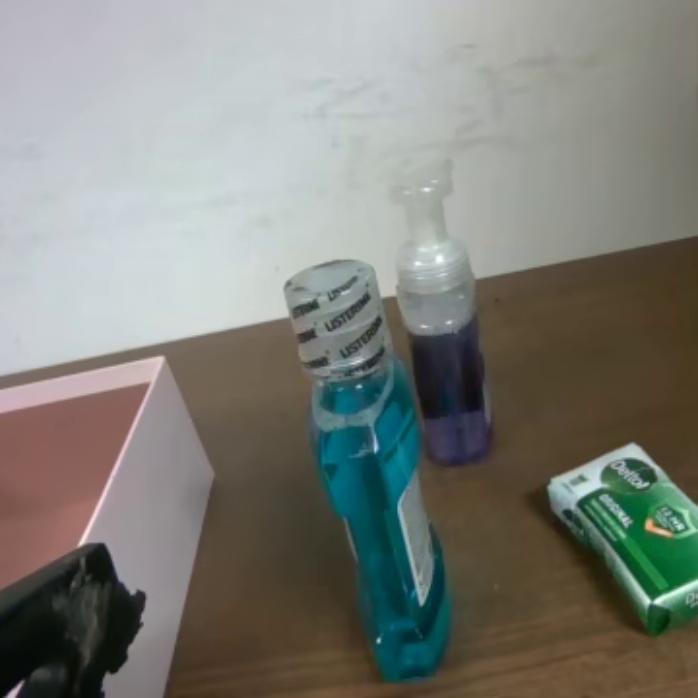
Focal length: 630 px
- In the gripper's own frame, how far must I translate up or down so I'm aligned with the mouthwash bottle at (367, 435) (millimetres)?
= 44 down
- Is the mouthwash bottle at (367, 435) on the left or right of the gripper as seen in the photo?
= left
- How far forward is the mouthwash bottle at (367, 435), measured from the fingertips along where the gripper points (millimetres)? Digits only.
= 109
